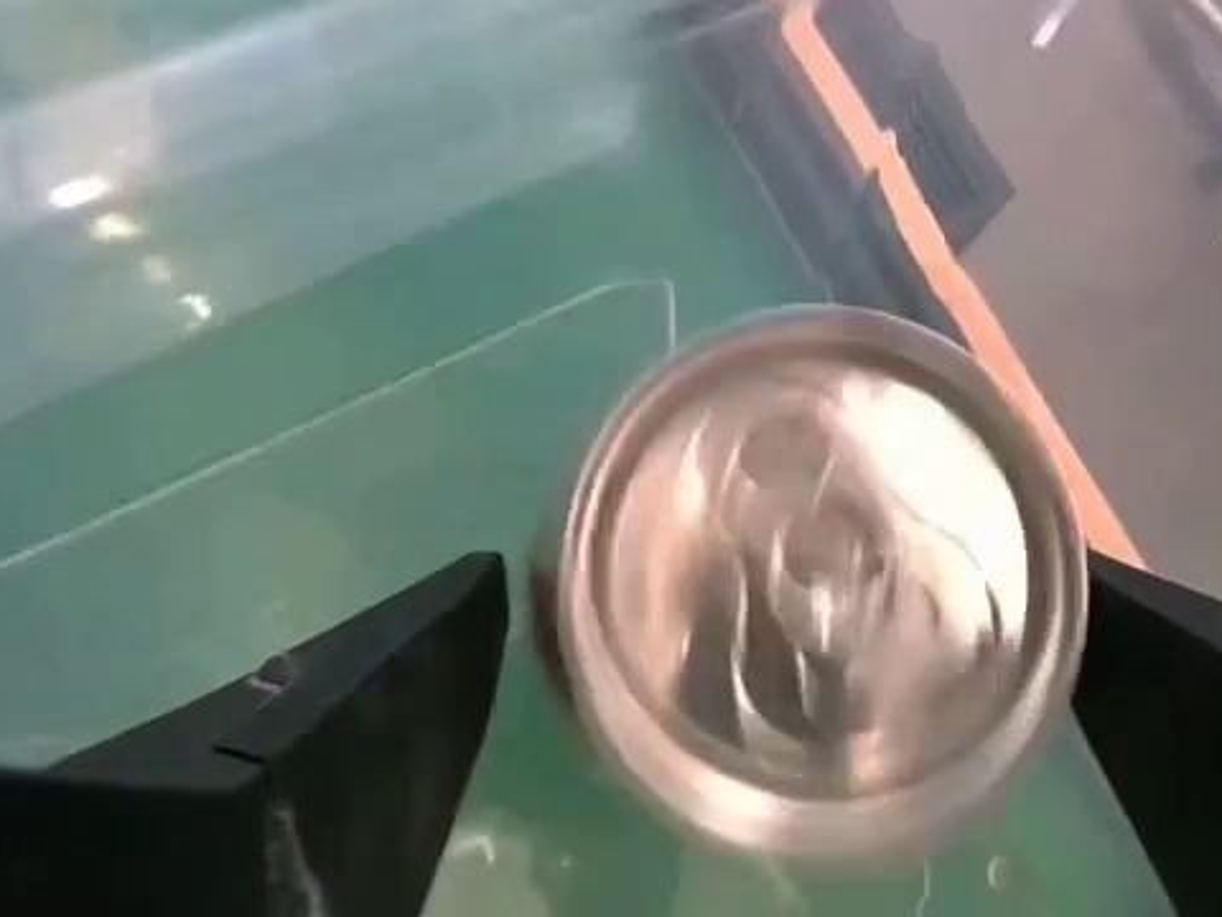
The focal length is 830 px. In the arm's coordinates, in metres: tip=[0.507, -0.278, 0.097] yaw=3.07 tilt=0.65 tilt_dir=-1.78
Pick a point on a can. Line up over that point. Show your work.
Can: pixel (813, 587)
Where the gripper would land: (801, 600)
Error right in the picture ≈ 0.000 m
Error up in the picture ≈ 0.000 m
Picture right, in the arm's axes = (cos(yaw), sin(yaw)) = (cos(3.07), sin(3.07)) = (-0.997, 0.072)
Picture up, in the arm's axes = (-sin(yaw), cos(yaw)) = (-0.072, -0.997)
Move = error right * picture right + error up * picture up = 0.000 * (-0.997, 0.072) + 0.000 * (-0.072, -0.997) = (0.000, 0.000) m
Goal = tip + move = (0.507, -0.278) + (0.000, 0.000) = (0.507, -0.278) m
Distance to move = sqrt(0.000^2 + 0.000^2) = 0.000 m
Lined up already (within 0.02 m)? 0.000 < 0.02, so yes
